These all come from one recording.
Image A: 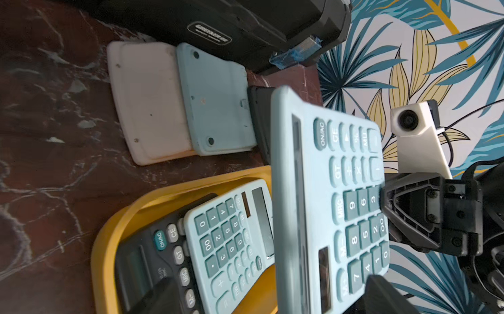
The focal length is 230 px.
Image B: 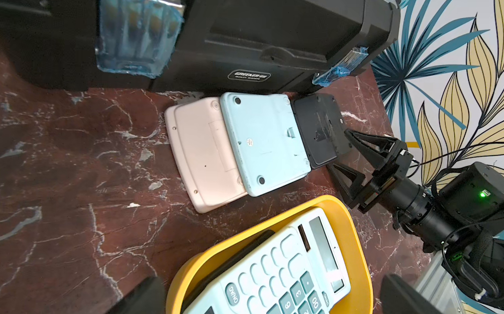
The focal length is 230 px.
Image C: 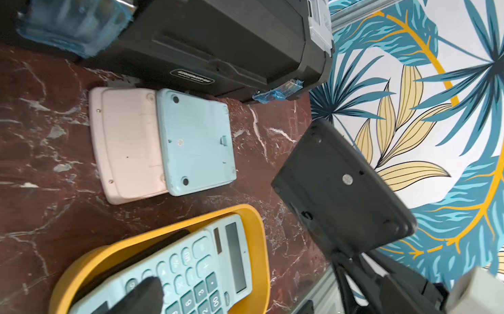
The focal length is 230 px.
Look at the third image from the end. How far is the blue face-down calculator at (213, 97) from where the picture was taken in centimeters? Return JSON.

{"answer_cm": 27.7}

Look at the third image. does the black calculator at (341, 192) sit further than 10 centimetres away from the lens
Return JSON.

{"answer": true}

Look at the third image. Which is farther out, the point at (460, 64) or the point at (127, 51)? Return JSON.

{"answer": "point at (460, 64)"}

